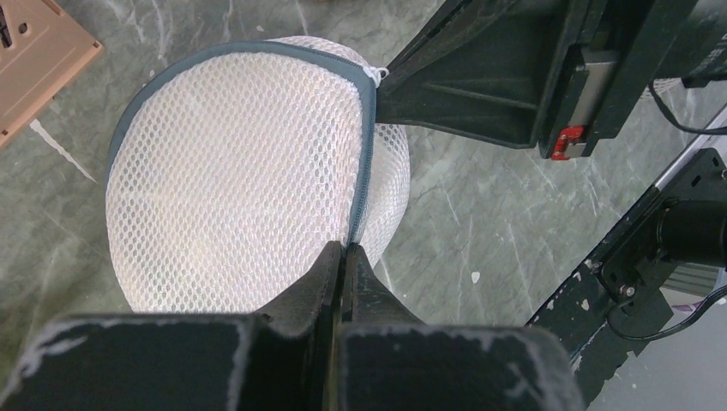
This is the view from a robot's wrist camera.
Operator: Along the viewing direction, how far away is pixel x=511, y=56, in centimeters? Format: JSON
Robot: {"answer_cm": 14.0}
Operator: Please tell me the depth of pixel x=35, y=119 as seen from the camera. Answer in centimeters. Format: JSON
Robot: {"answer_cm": 24.4}
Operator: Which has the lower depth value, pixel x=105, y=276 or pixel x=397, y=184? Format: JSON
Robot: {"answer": "pixel x=397, y=184"}
